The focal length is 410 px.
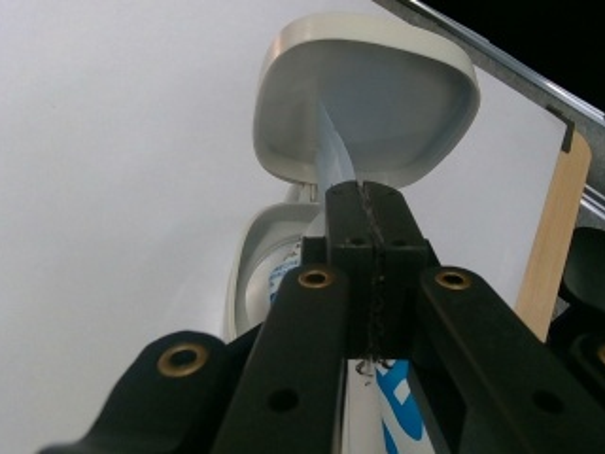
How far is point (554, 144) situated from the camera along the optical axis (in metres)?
0.374

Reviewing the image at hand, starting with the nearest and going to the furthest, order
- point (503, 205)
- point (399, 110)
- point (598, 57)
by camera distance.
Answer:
1. point (399, 110)
2. point (503, 205)
3. point (598, 57)

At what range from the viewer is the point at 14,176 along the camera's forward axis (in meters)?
0.262

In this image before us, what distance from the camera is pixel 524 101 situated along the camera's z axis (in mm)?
386

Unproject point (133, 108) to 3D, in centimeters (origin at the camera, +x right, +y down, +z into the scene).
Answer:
(-11.8, -8.3, 29.7)

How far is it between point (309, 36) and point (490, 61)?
4.319ft

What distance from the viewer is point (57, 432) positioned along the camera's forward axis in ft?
0.707

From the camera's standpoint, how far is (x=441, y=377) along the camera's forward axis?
7.3cm

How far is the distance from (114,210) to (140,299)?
6.0cm

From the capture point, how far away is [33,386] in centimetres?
22.1

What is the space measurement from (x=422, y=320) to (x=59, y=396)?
0.720ft

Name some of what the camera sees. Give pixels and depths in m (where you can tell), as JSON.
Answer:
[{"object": "thin pale seal film", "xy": [333, 157]}, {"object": "lid", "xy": [367, 93], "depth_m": 0.138}]

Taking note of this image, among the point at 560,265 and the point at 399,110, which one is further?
the point at 560,265

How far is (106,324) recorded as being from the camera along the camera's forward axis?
0.239 meters

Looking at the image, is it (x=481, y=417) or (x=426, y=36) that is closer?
(x=481, y=417)

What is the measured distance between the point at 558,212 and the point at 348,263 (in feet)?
1.157

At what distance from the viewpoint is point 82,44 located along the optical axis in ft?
1.016

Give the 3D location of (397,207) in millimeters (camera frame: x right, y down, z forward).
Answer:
(26, -5, 110)
